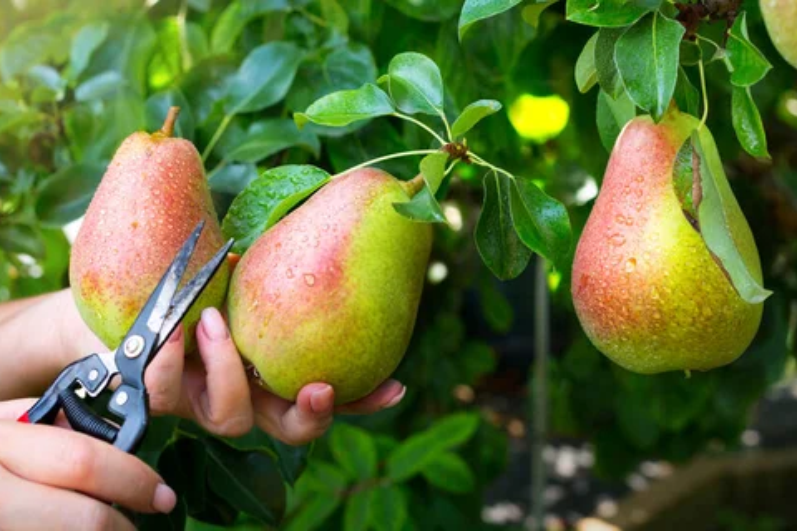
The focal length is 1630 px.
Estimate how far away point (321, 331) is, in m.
0.65
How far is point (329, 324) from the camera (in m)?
0.65
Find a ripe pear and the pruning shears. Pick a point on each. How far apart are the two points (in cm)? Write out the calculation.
Ripe pear: pixel (658, 264), depth ≈ 62.9 cm
Pruning shears: pixel (127, 359), depth ≈ 66.6 cm
Gap in the image plane ≈ 21.5 cm
Depth gap = 66.6 - 62.9 = 3.7 cm
Total distance = sqrt(gap in the image plane^2 + depth gap^2) = sqrt(21.5^2 + 3.7^2) = 21.8 cm
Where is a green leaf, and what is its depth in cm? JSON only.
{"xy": [724, 221], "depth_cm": 61.1}
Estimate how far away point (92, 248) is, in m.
0.69
